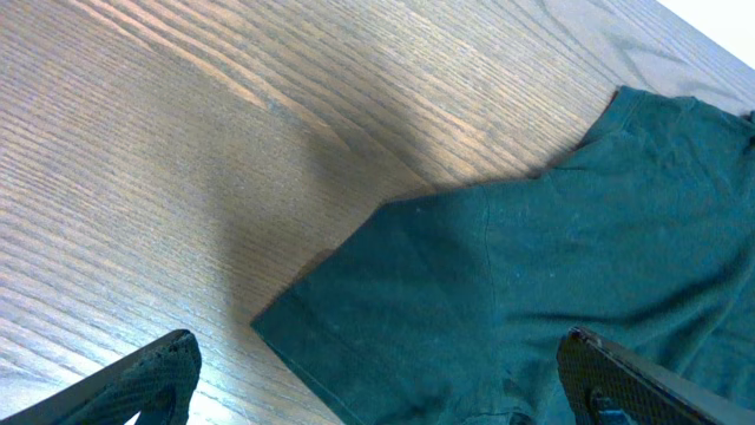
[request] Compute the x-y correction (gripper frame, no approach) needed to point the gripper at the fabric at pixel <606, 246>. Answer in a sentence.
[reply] You'd move 189 mm right and 91 mm down.
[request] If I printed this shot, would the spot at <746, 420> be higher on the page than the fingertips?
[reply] No.
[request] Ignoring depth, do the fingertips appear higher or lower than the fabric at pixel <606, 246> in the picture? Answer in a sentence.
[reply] The fingertips are lower in the picture.
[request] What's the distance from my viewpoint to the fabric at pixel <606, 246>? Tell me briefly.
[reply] 316 mm or so.
